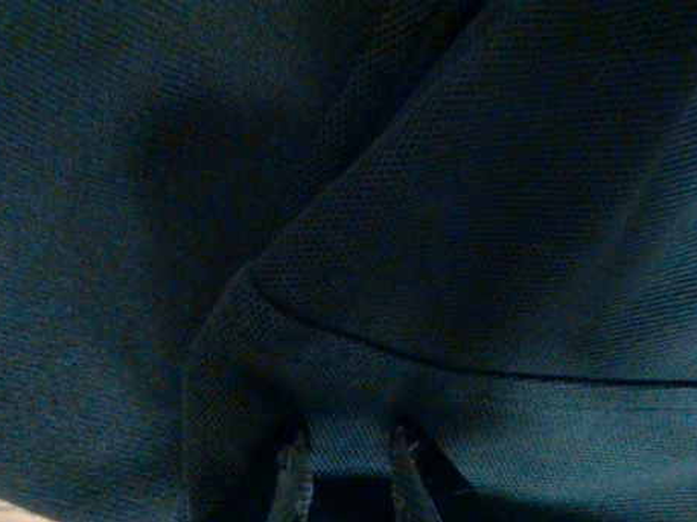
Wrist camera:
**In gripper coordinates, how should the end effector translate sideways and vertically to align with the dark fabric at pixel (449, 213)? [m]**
To center the dark fabric at pixel (449, 213) on the tool axis, the gripper moves 0.018 metres right and 0.044 metres up.

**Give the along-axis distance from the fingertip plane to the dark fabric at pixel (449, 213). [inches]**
The along-axis distance from the fingertips to the dark fabric at pixel (449, 213) works out to 0.5 inches.

